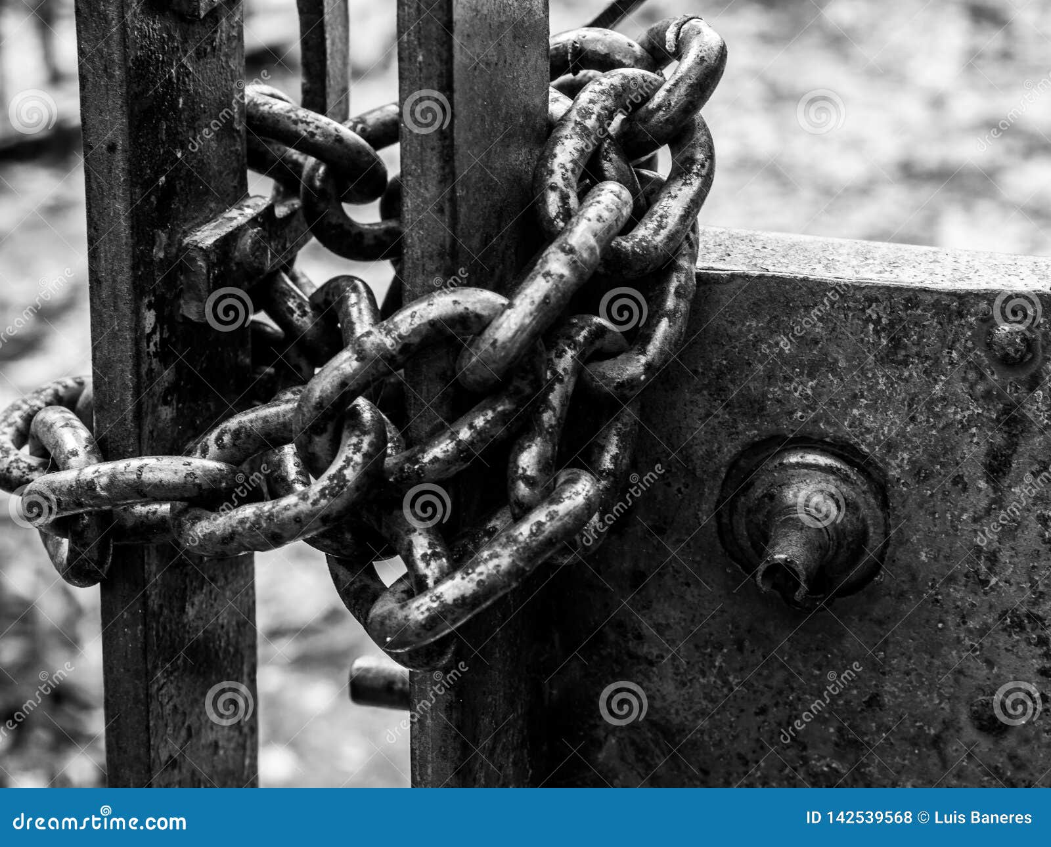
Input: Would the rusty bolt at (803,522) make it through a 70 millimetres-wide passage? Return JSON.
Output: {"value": true}
